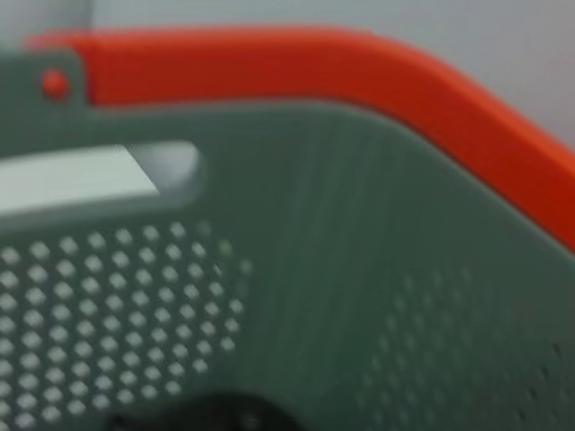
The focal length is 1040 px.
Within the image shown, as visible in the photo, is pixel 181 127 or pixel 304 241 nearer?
pixel 181 127

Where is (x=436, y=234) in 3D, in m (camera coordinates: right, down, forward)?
(0.054, 0.007, 0.376)

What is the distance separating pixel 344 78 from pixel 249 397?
13.6 cm

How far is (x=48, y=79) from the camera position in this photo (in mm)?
305

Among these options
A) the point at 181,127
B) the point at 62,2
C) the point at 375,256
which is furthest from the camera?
the point at 62,2

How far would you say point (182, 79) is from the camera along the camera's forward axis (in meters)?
0.332

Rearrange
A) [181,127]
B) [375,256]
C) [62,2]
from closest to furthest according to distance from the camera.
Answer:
[181,127], [375,256], [62,2]

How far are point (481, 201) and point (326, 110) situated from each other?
0.207 feet

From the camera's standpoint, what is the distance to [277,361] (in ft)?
1.421

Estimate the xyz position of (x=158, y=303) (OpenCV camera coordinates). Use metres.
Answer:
(-0.048, 0.032, 0.383)

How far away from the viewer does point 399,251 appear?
394mm

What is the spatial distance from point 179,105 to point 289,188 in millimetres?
64

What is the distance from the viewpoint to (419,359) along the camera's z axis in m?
0.398

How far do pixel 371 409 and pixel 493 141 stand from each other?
0.131 metres

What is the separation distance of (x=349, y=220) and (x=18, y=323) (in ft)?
0.420

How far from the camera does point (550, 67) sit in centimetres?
42.2

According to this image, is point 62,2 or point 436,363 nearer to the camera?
point 436,363

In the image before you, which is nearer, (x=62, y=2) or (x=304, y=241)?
(x=304, y=241)

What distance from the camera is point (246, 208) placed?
14.93 inches

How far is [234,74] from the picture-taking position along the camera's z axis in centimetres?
34.3

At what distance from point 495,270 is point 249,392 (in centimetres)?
12.7

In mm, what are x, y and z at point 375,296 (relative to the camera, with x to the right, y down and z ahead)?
(34, 32, 407)

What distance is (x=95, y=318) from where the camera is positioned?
14.54 inches
